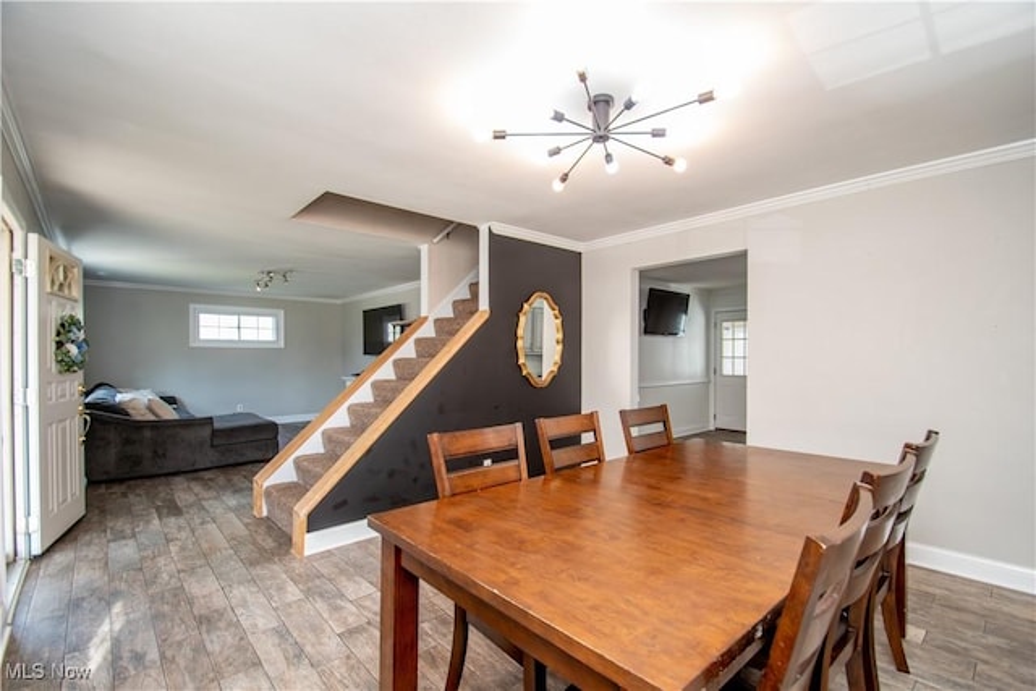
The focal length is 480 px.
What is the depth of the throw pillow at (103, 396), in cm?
553.9
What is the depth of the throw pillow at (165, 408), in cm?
538.7
